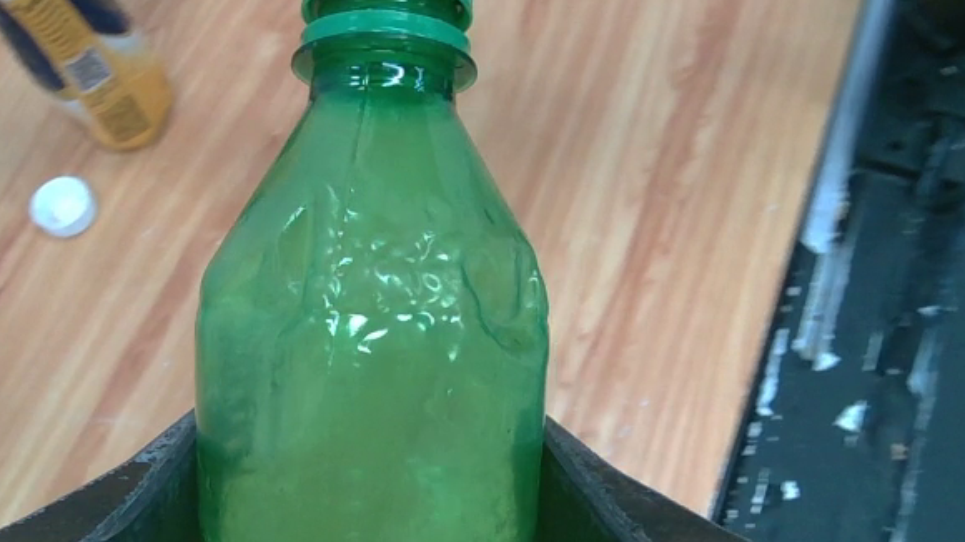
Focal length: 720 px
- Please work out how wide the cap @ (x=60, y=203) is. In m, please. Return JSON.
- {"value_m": 0.032}
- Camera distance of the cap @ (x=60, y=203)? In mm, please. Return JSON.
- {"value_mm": 370}
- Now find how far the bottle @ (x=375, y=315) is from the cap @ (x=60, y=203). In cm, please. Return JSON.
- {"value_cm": 32.4}
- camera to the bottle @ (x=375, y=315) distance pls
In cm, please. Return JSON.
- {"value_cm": 9.9}
